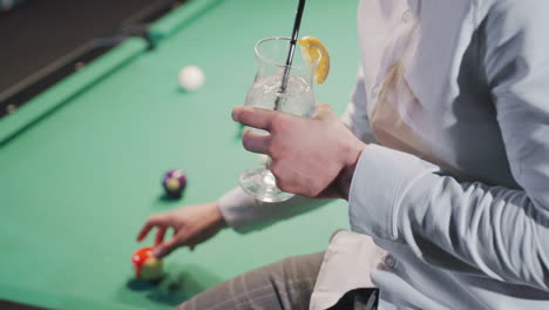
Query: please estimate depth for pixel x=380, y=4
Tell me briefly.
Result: I'd say 111 cm.
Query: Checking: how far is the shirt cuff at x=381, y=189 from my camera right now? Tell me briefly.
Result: I'd say 96 cm.
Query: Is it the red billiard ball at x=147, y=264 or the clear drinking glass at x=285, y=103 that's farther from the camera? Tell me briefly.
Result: The more distant is the red billiard ball.
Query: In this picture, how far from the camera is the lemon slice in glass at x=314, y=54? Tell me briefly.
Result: The depth is 109 cm.
